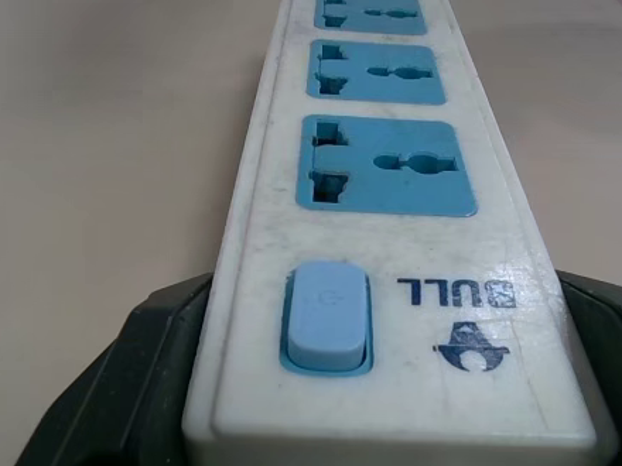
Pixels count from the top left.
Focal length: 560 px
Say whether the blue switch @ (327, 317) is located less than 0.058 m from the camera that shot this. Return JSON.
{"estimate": false}
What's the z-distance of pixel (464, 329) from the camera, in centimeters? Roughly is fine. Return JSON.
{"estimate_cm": 8}
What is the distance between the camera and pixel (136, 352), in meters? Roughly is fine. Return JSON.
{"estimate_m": 0.07}
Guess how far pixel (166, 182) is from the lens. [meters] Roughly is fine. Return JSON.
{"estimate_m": 0.14}
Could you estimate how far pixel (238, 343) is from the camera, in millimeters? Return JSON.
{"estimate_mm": 76}
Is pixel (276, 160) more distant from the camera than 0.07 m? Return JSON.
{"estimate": true}
